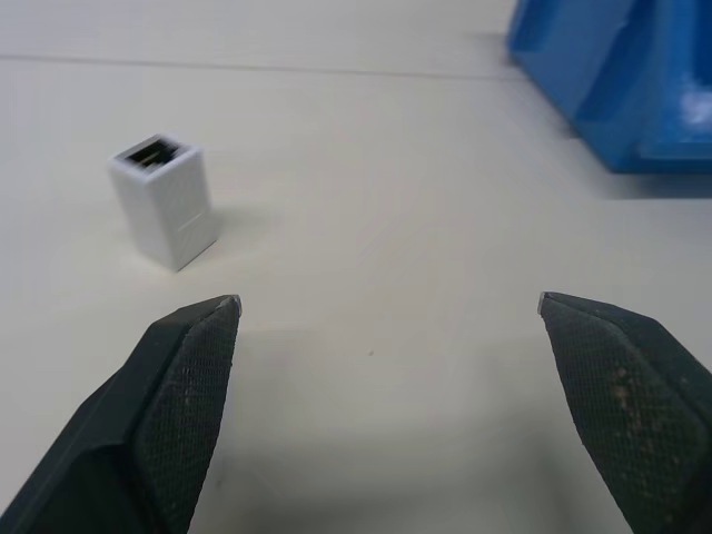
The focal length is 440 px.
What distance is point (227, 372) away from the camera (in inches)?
3.55

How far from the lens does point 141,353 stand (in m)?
0.069

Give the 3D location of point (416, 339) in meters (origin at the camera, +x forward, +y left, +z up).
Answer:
(0.132, -0.018, -0.021)

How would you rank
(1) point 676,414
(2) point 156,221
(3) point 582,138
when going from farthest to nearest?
(3) point 582,138 > (2) point 156,221 > (1) point 676,414

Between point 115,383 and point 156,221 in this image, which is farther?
point 156,221

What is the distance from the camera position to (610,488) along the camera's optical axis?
73 millimetres

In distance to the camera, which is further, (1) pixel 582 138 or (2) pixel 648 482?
(1) pixel 582 138

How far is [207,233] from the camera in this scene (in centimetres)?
15.1

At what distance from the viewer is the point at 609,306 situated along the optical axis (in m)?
0.081

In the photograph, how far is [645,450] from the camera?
6.6 centimetres

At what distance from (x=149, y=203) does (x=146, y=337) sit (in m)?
0.066

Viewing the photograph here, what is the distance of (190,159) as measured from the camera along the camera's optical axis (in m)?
0.130

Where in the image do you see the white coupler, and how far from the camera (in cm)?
(165, 201), 12.8 cm

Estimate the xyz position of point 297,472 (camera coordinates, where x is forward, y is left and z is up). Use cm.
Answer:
(9.8, 1.3, -4.6)

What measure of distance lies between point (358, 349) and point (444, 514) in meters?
0.048

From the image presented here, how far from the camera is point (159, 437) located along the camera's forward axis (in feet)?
0.206
